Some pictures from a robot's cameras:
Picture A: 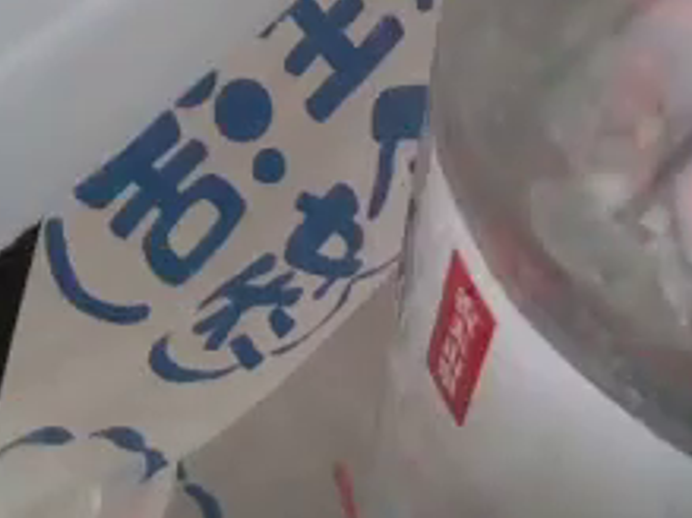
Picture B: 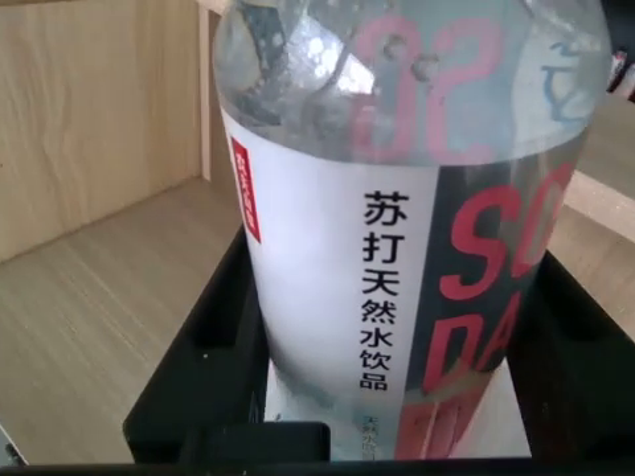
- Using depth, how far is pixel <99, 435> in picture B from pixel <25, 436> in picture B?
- 5.3 centimetres
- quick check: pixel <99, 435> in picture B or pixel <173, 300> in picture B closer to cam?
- pixel <99, 435> in picture B
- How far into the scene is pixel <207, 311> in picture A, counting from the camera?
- 16.6 centimetres
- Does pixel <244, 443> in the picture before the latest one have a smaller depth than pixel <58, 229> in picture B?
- yes
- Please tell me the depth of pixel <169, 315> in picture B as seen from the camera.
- 44.1 centimetres
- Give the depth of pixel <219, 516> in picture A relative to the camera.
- 19.8 centimetres
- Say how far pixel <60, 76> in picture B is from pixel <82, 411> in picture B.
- 30.7 centimetres
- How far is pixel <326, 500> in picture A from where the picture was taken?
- 20.3 centimetres
